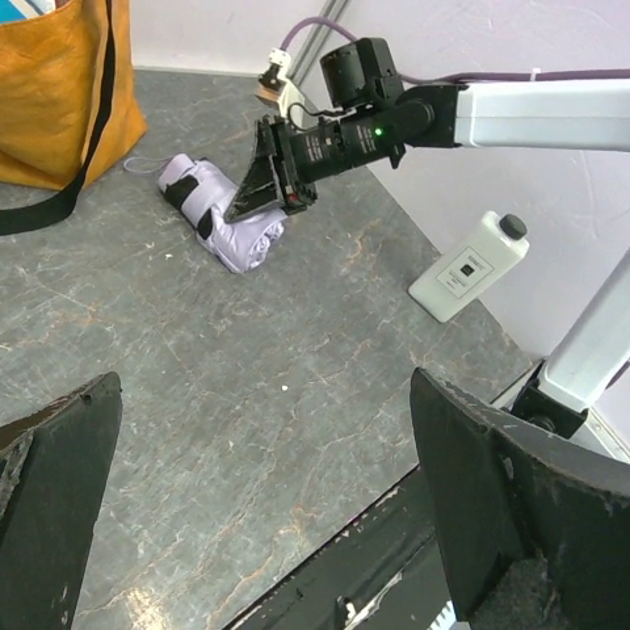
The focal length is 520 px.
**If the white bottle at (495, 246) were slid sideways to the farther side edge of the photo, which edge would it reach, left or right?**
Left.

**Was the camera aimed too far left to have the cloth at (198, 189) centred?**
No.

